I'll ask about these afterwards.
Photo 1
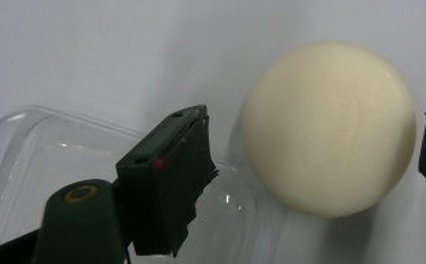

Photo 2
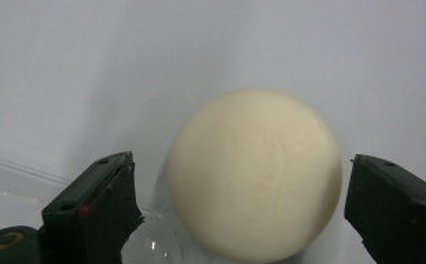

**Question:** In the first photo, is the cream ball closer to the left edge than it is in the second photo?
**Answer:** No.

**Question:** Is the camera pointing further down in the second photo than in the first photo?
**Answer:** No.

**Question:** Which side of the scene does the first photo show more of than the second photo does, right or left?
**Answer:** Left.

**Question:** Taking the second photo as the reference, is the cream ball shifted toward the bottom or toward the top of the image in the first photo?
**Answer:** Toward the top.

